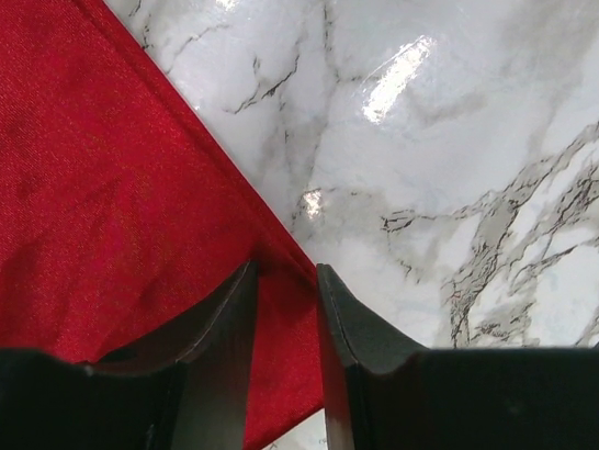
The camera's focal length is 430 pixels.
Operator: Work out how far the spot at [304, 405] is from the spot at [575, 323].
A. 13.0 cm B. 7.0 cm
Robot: A. 13.0 cm
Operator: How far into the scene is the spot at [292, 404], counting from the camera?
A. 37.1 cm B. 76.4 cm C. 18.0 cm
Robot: C. 18.0 cm
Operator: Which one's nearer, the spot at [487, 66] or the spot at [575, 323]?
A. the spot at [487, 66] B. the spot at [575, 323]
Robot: A. the spot at [487, 66]
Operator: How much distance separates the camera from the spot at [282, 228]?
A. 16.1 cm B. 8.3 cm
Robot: A. 16.1 cm
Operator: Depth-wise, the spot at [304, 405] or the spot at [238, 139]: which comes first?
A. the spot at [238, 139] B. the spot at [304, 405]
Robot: A. the spot at [238, 139]
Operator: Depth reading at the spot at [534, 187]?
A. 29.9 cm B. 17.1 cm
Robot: B. 17.1 cm
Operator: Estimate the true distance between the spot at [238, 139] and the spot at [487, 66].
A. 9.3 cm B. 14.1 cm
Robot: A. 9.3 cm
